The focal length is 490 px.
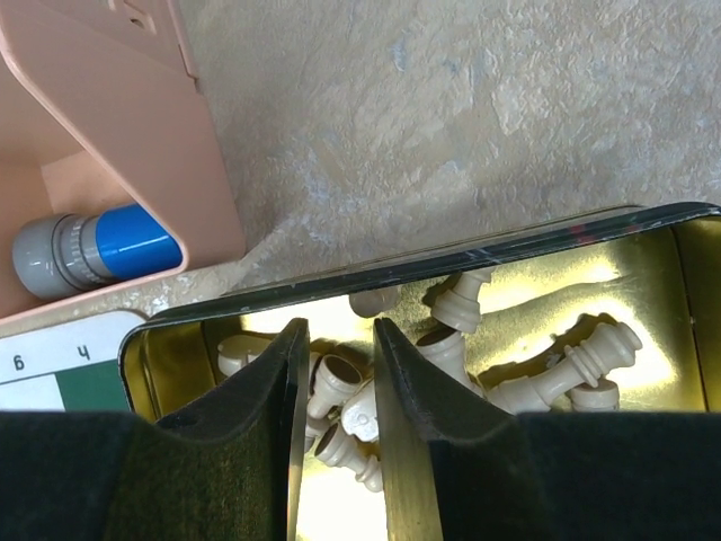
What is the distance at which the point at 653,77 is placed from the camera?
0.508 ft

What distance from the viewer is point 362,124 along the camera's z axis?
0.573ft

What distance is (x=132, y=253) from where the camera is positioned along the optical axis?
166 millimetres

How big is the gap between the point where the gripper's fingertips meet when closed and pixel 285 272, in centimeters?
4.6

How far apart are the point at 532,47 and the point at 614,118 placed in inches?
1.37

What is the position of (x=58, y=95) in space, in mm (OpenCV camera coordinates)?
(-70, -40, 110)

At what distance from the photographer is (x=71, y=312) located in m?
0.207

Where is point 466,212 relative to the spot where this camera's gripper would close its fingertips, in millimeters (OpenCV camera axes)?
(43, -38, 21)

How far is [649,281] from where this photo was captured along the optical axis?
0.515 feet

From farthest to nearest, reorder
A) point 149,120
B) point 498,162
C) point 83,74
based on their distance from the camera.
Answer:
point 498,162, point 149,120, point 83,74

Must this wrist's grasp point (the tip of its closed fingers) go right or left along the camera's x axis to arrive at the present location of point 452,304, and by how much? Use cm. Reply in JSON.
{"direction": "right", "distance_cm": 3.5}

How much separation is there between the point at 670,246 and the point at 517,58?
0.253ft

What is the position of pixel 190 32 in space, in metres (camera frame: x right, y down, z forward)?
(-0.064, -0.090, 0.184)

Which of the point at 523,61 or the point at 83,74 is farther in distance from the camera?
the point at 523,61

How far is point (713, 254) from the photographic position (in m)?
0.131

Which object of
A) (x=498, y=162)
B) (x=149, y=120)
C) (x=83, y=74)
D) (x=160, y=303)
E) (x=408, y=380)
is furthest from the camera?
(x=160, y=303)

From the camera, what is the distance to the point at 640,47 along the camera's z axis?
0.508ft

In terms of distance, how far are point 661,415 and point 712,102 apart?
6.23 inches

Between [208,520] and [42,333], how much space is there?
7.89 inches

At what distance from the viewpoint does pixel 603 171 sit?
0.526 ft

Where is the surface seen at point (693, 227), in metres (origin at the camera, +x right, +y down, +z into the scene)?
(0.094, -0.012, 0.140)

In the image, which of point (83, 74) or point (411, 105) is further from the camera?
point (411, 105)

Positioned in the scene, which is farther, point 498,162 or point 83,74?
point 498,162

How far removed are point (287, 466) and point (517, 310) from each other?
102 mm

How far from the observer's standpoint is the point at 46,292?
6.80 inches

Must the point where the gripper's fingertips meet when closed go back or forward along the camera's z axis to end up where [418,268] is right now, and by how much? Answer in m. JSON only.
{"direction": "back", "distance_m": 0.024}

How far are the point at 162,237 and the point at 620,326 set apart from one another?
0.487ft
